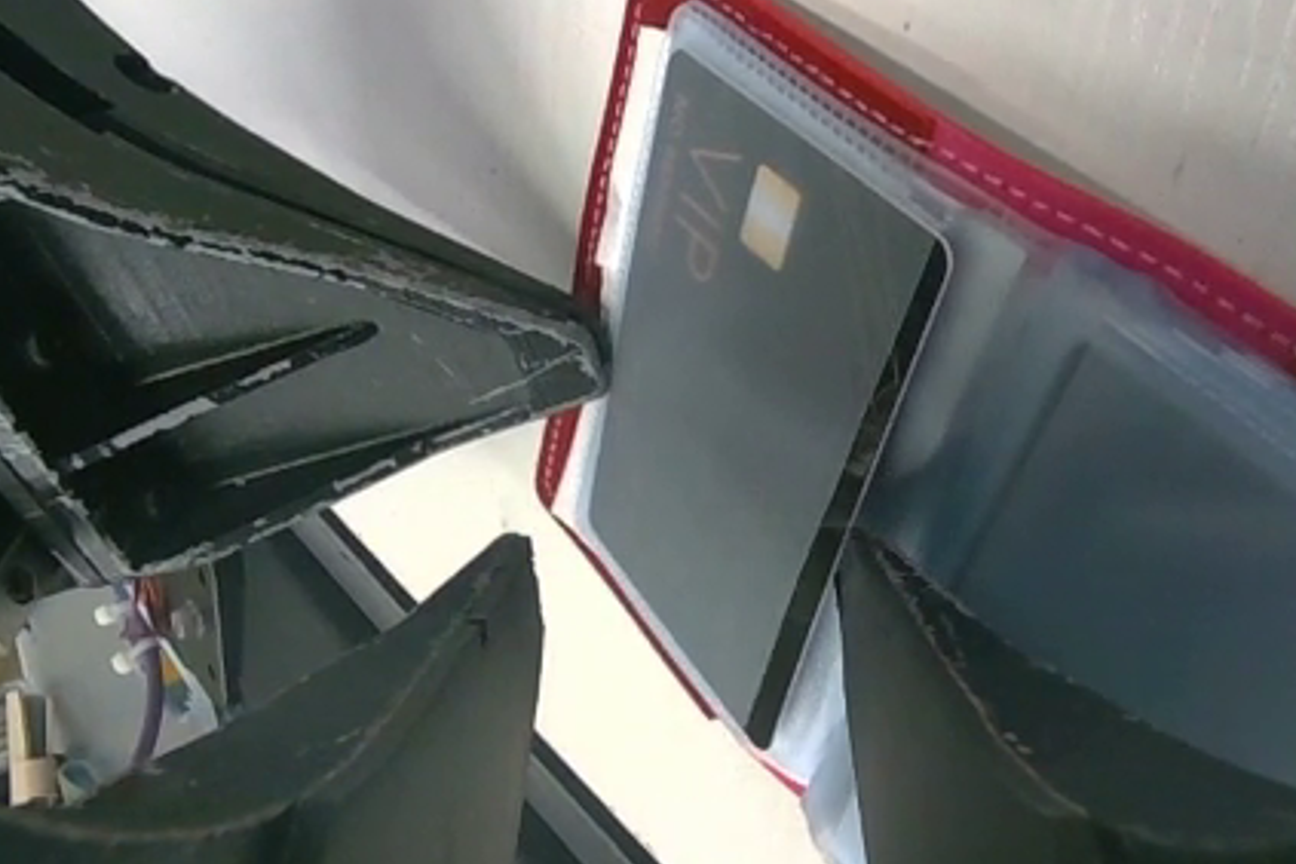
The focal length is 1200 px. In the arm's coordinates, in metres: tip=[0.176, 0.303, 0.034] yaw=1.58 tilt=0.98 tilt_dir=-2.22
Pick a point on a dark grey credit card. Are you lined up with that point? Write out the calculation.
Dark grey credit card: at (782, 289)
Where the gripper would land if lowered straight down: (813, 514)
Gap right in the picture ≈ -0.007 m
Gap up in the picture ≈ 0.030 m
Picture right, in the arm's axes = (cos(yaw), sin(yaw)) = (cos(1.58), sin(1.58)) = (-0.009, 1.000)
Picture up, in the arm's axes = (-sin(yaw), cos(yaw)) = (-1.000, -0.009)
Move = gap right × picture right + gap up × picture up = -0.007 × (-0.009, 1.000) + 0.030 × (-1.000, -0.009) = (-0.030, -0.007) m
New position = tip + move = (0.176, 0.303) + (-0.030, -0.007) = (0.146, 0.296) m
Distance to move = √((-0.030)² + (-0.007)²) = 0.031 m
Lined up (within 0.02 m)? 0.031 ≥ 0.02, so no
